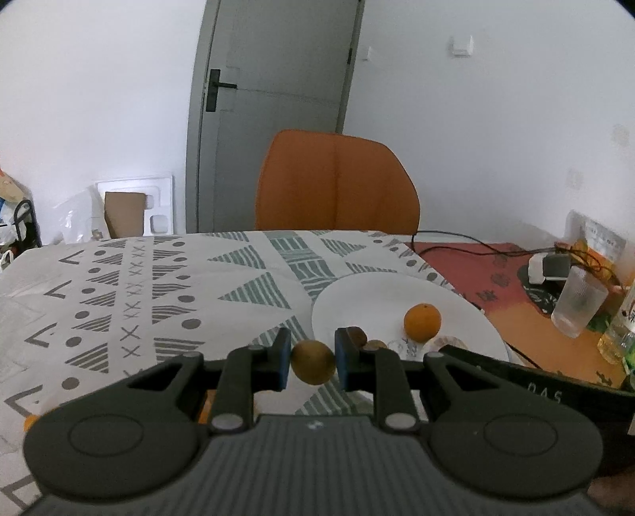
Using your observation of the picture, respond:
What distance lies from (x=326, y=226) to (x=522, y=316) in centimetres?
53.5

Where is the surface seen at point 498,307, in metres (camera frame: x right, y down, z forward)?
(0.295, 0.066, 0.407)

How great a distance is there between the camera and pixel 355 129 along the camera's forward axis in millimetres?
1536

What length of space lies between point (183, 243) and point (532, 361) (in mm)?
523

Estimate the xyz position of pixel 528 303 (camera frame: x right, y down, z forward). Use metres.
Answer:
(0.387, 0.068, 0.432)

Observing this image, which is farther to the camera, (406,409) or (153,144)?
(153,144)

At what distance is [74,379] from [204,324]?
0.476 feet

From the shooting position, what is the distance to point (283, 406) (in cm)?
21.5

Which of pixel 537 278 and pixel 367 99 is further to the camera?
pixel 367 99

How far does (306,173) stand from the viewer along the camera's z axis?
71.8 cm

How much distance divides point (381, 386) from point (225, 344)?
8.39 inches

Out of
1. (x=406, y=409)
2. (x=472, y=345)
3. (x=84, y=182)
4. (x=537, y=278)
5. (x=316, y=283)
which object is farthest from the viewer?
(x=84, y=182)

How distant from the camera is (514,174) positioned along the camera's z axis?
0.726 meters

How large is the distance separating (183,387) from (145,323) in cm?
22.7

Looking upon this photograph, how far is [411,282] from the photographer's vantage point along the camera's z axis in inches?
13.75

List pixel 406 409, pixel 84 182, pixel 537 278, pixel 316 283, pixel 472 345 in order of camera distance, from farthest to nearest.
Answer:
pixel 84 182
pixel 537 278
pixel 316 283
pixel 472 345
pixel 406 409

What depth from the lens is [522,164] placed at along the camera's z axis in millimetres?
692

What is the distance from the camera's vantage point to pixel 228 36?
3.748ft

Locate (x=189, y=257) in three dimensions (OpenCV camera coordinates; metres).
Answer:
(-0.173, -0.012, 0.383)

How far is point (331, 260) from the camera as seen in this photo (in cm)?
43.0

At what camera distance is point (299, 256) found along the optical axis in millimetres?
427

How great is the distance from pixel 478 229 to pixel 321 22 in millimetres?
1412

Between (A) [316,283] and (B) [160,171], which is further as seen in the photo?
(B) [160,171]
